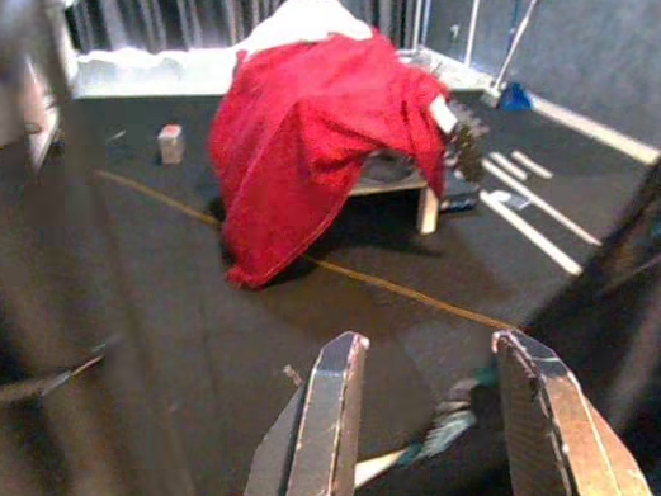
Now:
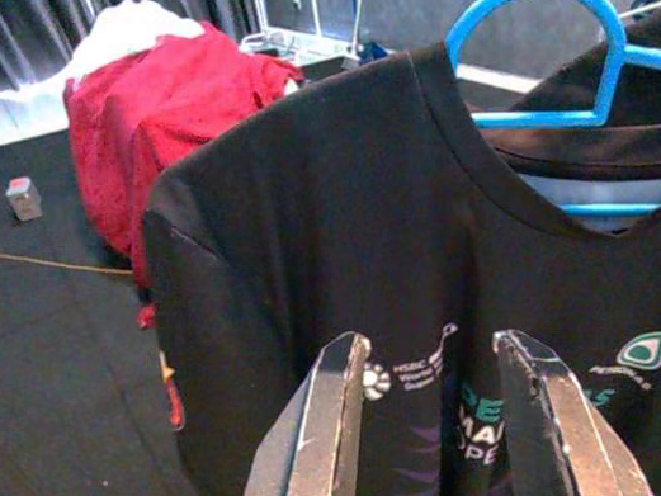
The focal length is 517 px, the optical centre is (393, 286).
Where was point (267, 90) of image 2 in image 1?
[415, 100]
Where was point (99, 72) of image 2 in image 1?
[270, 51]
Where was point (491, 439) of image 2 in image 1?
hidden
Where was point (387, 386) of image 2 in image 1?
hidden
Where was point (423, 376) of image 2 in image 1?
hidden
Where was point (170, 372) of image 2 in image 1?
moved
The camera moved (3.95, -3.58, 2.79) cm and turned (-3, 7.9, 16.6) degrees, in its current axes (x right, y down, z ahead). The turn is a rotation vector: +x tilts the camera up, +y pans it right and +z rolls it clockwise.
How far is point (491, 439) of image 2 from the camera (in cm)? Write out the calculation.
Same point in image 1: hidden, so can't triangulate
Depth by eye ≈ 37.2 cm
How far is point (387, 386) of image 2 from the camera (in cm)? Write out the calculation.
Same point in image 1: hidden, so can't triangulate
Depth by eye ≈ 31.0 cm
